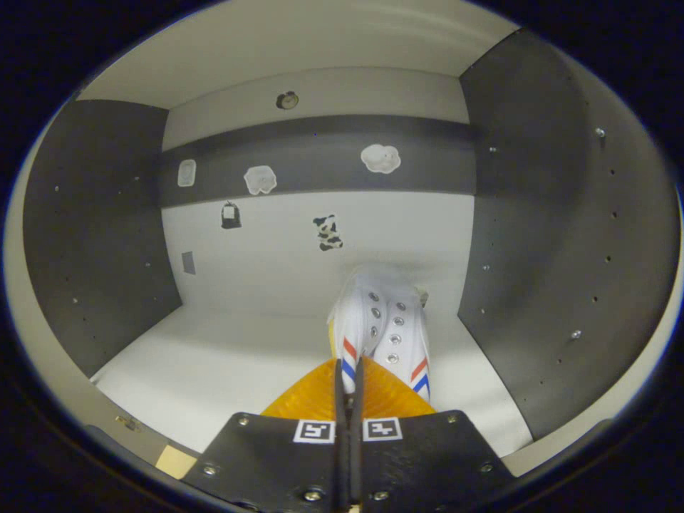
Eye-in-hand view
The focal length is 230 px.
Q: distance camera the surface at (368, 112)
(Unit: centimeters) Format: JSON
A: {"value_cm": 24.0}
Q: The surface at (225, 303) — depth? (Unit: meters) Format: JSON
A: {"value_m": 0.338}
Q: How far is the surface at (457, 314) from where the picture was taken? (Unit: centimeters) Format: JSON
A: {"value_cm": 31.4}
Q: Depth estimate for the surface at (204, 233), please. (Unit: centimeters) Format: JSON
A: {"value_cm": 30.3}
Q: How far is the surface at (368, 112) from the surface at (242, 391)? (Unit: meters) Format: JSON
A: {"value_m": 0.395}
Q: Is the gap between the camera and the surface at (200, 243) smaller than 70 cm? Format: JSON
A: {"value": true}
